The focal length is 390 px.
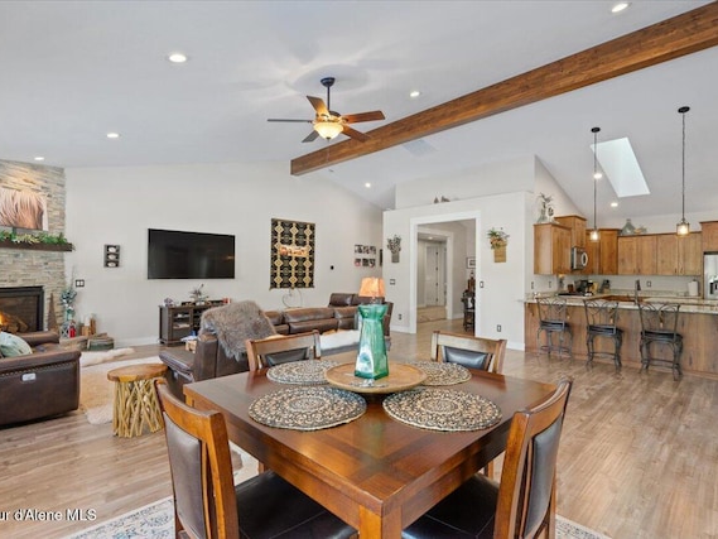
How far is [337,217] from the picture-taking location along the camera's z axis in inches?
385

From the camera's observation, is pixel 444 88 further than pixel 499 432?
Yes

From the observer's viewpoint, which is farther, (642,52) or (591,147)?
(591,147)

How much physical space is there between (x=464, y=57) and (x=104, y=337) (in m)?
6.39

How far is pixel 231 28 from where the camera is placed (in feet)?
9.56

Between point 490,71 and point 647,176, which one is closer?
point 490,71

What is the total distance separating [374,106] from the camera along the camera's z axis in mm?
5032

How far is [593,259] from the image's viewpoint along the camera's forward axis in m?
8.15

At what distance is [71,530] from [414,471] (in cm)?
202

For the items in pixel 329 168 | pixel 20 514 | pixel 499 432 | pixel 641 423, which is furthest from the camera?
pixel 329 168

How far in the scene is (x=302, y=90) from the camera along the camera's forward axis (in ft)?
13.9

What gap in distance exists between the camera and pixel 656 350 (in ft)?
17.1

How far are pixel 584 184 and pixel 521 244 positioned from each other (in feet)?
6.99

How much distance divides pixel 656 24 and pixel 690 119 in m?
2.35

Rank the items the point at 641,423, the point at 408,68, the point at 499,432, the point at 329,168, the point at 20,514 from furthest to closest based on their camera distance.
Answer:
the point at 329,168, the point at 408,68, the point at 641,423, the point at 20,514, the point at 499,432

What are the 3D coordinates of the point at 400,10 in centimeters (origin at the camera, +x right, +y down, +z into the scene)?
(31, -193, 291)

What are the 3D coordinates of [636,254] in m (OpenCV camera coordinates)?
(5.80, -0.32, 8.00)

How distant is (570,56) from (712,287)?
5570 millimetres

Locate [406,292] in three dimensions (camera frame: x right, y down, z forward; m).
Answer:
(1.07, 0.50, 8.60)

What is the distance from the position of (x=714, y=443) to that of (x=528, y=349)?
3514 mm

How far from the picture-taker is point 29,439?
9.98 ft

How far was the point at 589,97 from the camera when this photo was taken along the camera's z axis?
486 cm

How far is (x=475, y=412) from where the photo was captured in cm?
136
